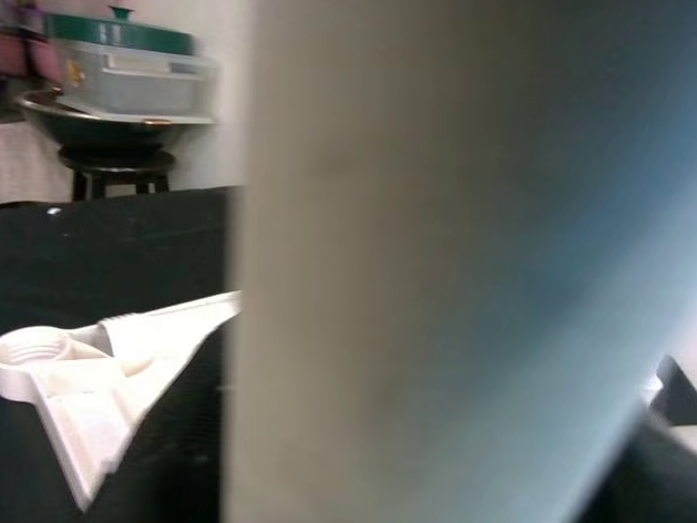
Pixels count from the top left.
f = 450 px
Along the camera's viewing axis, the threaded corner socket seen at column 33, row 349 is 32.0cm out.
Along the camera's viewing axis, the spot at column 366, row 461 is 6.1cm out.
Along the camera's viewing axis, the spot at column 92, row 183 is 81.4cm out.
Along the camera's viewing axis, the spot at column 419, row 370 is 5.5cm out.
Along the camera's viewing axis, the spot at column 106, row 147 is 82.5cm out.
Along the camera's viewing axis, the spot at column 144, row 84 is 82.3cm out.
